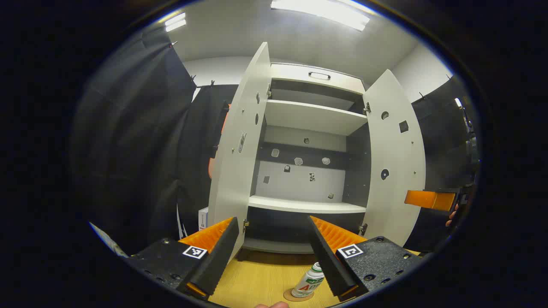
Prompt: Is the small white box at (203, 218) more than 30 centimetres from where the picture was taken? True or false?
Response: true

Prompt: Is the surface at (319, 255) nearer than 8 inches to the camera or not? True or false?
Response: true

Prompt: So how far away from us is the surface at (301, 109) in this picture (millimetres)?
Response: 543 millimetres

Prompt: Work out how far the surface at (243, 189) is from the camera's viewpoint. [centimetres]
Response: 34 centimetres

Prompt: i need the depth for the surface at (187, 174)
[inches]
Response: 34 inches

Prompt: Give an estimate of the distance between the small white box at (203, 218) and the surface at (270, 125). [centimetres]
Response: 63 centimetres

